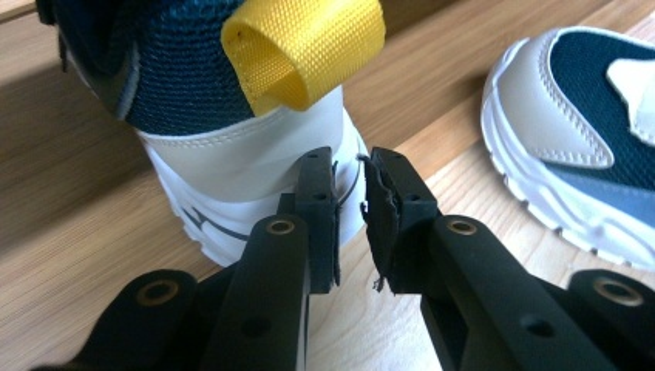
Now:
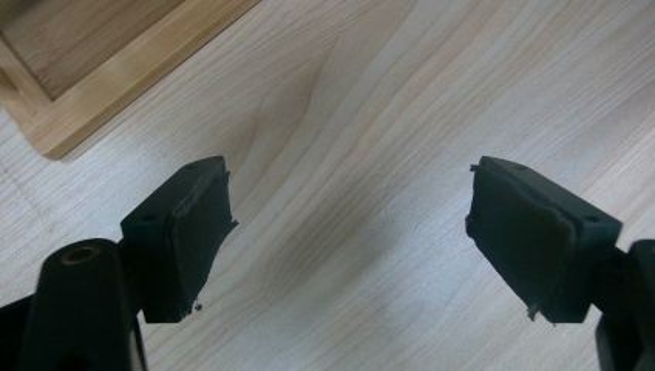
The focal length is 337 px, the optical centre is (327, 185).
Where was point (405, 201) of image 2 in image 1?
out of view
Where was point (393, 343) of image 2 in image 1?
out of view
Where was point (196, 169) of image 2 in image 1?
on the gripper
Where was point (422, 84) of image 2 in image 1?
out of view
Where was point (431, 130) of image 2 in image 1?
out of view
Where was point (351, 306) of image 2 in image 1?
out of view
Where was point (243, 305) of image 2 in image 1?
out of view
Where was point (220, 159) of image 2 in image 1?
on the gripper
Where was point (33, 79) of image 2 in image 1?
out of view
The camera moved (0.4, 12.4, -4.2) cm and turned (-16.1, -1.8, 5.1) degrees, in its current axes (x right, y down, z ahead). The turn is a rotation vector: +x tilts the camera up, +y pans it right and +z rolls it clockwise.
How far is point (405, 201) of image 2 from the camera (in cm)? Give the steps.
Match in image 1: out of view, so can't triangulate
Depth ~ 17.3 cm
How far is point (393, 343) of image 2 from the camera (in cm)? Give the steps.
Match in image 1: out of view, so can't triangulate
Depth ~ 16.4 cm
